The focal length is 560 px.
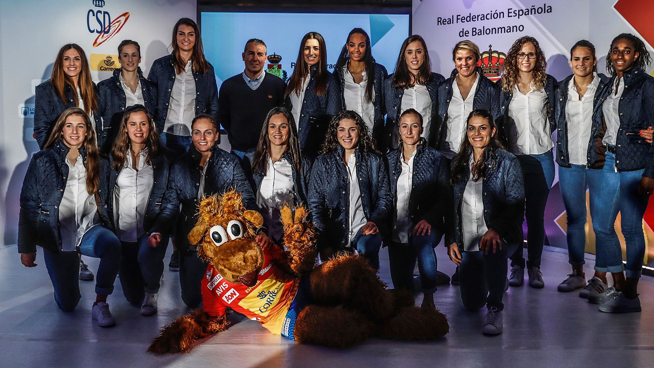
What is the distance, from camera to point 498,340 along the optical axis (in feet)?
9.11

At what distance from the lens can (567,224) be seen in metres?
3.71

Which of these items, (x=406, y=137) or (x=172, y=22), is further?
(x=172, y=22)

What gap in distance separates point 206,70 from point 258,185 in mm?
1063

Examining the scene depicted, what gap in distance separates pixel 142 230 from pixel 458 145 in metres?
2.12

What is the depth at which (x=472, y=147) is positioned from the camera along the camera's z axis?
3293 mm

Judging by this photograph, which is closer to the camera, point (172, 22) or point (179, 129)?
point (179, 129)

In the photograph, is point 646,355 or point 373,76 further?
point 373,76

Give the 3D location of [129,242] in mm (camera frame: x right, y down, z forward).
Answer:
(-1184, 350, 3357)

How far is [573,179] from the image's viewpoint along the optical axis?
143 inches

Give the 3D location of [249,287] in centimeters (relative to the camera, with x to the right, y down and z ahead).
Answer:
(-38, 51, 273)

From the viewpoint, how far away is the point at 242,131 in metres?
4.07

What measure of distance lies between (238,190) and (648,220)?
122 inches

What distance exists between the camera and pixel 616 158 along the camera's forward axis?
332 cm

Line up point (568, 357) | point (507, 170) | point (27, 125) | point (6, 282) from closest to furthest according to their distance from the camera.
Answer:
1. point (568, 357)
2. point (507, 170)
3. point (6, 282)
4. point (27, 125)

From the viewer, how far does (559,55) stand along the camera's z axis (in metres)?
4.88

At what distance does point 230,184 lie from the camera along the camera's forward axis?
339 centimetres

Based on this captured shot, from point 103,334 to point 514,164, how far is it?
2.38 metres

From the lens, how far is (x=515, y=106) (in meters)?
3.83

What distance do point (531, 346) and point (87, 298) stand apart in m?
2.61

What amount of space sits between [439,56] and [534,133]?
6.21 ft

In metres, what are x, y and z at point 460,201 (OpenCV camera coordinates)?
(0.78, 0.10, 3.28)

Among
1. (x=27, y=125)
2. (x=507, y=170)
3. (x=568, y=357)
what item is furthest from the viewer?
(x=27, y=125)
